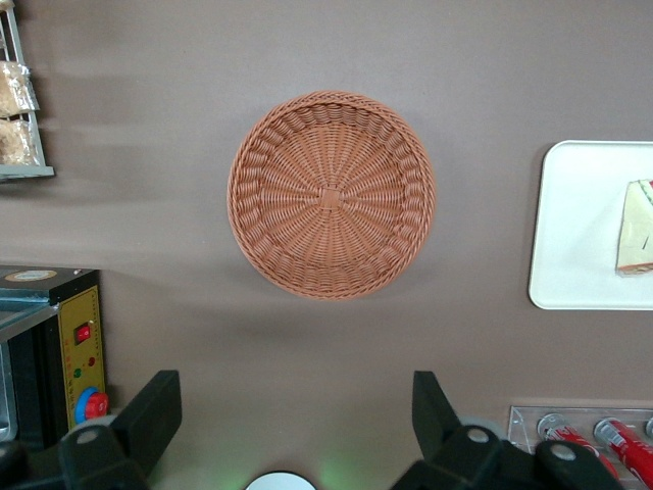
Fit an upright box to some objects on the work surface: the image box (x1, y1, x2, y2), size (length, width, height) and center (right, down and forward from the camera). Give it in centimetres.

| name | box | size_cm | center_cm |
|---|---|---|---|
| round wicker basket | [228, 91, 435, 300] | [28.6, 28.4, 5.5] | [0.8, -6.7, 58.6] |

